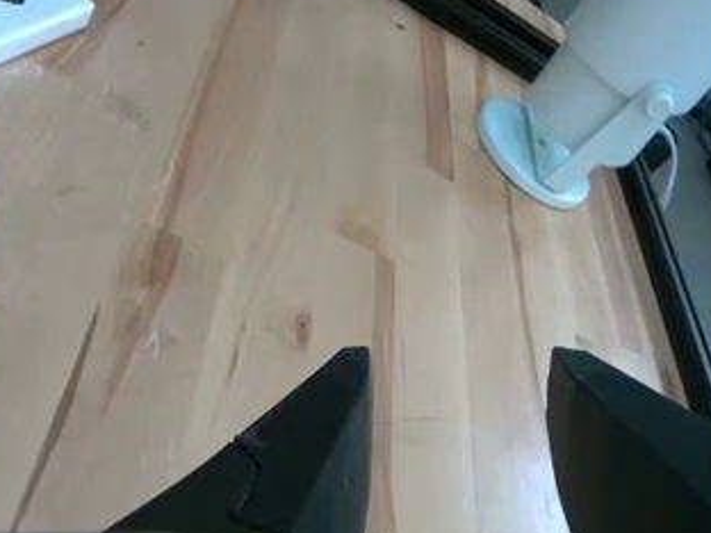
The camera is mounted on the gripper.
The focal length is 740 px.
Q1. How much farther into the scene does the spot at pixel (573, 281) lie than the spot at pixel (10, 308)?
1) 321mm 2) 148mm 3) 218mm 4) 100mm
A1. 3) 218mm

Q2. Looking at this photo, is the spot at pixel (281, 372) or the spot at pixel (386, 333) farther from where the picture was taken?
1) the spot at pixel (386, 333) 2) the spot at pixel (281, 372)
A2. 1) the spot at pixel (386, 333)

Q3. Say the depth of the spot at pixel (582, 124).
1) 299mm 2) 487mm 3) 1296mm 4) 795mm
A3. 2) 487mm

